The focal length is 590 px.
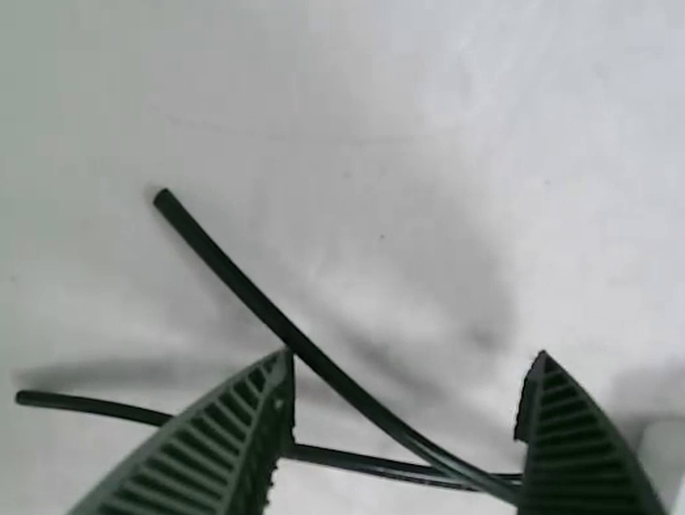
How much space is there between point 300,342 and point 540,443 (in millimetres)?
49

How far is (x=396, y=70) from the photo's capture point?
0.362ft

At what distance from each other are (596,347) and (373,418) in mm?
50

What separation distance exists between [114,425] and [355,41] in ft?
0.33

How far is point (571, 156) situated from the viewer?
0.379 ft

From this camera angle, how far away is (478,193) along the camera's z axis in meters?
0.12

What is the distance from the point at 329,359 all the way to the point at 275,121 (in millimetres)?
51

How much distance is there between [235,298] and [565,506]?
2.86 inches

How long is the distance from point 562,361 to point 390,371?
37 mm

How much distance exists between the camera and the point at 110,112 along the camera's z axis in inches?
4.48

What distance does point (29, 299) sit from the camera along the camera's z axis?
12.8cm

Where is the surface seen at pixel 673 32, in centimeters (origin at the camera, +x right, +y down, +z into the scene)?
(5.9, -4.0, 10.8)

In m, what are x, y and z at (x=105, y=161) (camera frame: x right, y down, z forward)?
(-0.047, -0.019, 0.117)

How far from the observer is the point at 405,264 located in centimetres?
12.3

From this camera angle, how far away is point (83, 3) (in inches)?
4.23

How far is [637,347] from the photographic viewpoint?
130 mm

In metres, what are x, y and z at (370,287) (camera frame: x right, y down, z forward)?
(0.006, 0.006, 0.125)

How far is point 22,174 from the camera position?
0.12 meters
